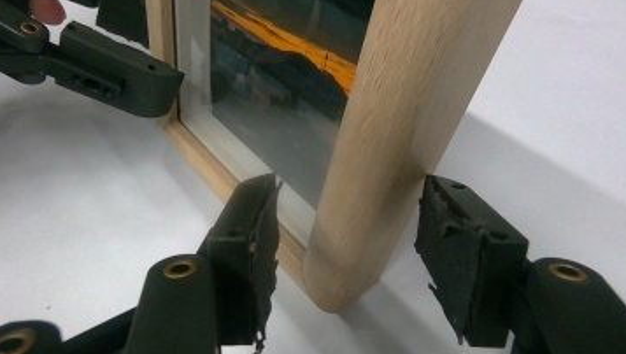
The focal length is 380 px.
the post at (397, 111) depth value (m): 0.069
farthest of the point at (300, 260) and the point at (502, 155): point at (502, 155)
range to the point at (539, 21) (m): 0.216
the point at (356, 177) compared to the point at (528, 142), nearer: point at (356, 177)
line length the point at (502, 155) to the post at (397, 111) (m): 0.119
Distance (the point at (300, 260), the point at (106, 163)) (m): 0.125
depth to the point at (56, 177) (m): 0.187
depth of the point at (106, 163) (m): 0.189
